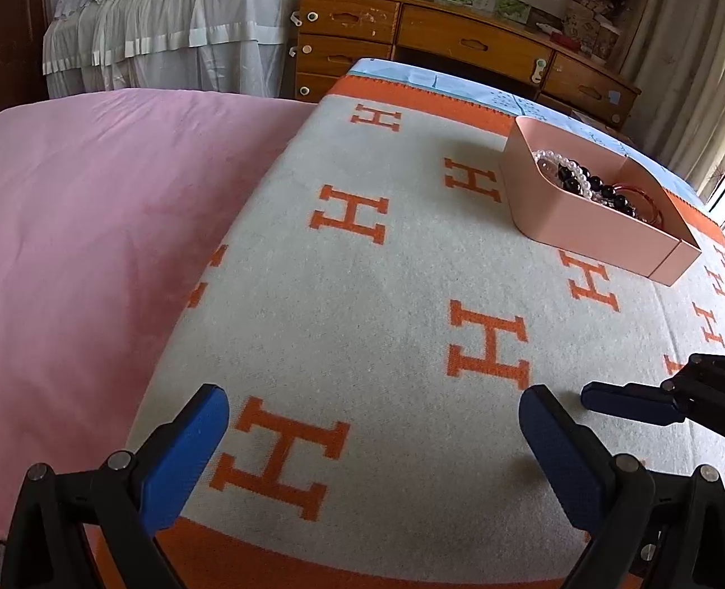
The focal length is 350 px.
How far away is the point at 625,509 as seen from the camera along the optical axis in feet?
0.155

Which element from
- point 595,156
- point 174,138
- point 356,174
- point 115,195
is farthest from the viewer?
point 174,138

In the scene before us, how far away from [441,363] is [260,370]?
0.278ft

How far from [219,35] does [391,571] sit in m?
1.350

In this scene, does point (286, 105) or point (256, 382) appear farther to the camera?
point (286, 105)

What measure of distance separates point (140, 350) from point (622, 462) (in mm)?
343

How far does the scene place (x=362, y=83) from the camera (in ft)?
1.173

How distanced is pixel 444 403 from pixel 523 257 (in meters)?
0.119

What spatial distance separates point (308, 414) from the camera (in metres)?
0.140

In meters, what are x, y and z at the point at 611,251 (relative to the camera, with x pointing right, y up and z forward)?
(0.189, 0.032, 0.211)

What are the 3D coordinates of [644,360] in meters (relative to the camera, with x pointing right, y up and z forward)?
(0.189, -0.045, 0.171)

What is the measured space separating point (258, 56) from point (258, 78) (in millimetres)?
87

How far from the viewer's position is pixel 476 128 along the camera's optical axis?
0.320 m

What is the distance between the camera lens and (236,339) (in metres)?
0.156

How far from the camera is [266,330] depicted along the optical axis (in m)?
0.161

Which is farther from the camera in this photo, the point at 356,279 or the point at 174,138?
the point at 174,138

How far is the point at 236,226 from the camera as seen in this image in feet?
0.651

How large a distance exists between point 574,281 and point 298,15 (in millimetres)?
1191

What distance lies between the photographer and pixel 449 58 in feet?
2.981

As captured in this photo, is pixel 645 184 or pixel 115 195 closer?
pixel 645 184

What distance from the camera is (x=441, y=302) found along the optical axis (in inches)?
7.14

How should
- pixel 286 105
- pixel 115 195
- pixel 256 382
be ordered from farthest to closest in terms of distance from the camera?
pixel 286 105
pixel 115 195
pixel 256 382

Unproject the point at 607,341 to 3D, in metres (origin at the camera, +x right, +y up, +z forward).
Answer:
(0.155, -0.030, 0.178)
